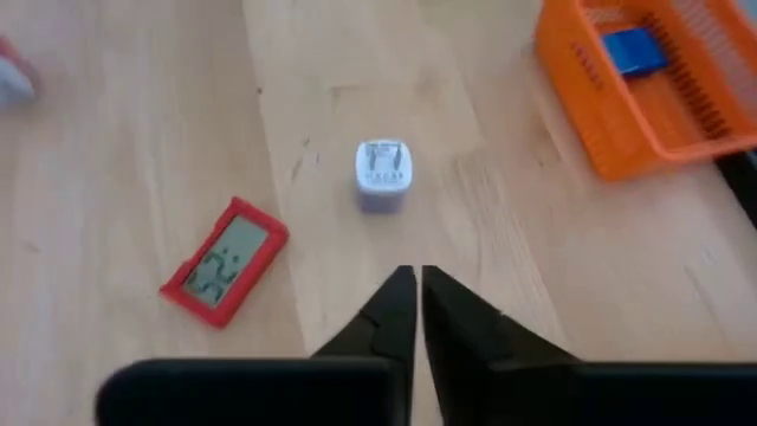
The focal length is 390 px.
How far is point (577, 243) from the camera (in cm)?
23.6
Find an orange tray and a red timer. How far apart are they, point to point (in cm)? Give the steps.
Orange tray: pixel (668, 118), depth ≈ 27.2 cm
Red timer: pixel (214, 279), depth ≈ 19.3 cm
Offset in the image plane ≈ 30.1 cm
Depth offset = 27.2 - 19.3 = 7.9 cm
Straight-line distance = √(offset in the image plane² + depth offset²) = √(30.1² + 7.9²) = 31.1 cm
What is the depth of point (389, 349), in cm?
6.2
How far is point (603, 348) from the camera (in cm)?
21.5
